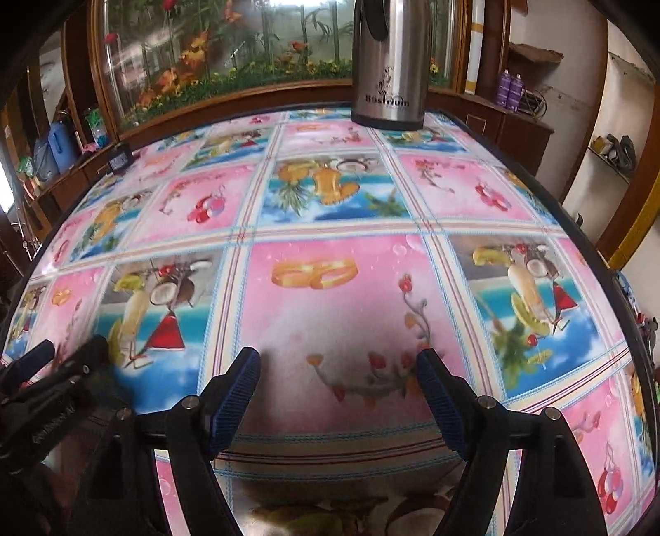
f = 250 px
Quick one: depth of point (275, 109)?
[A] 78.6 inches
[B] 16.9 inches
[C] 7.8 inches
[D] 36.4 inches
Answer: [B] 16.9 inches
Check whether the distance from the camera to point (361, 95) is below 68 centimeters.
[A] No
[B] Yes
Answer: [B] Yes
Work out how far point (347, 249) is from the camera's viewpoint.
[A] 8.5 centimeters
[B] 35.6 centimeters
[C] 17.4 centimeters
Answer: [C] 17.4 centimeters
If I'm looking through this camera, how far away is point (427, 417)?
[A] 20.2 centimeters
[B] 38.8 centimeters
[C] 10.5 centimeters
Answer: [C] 10.5 centimeters
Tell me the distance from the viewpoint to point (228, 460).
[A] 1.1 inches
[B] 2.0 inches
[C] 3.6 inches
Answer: [C] 3.6 inches
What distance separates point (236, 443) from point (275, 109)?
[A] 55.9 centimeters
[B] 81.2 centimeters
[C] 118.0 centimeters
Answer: [A] 55.9 centimeters
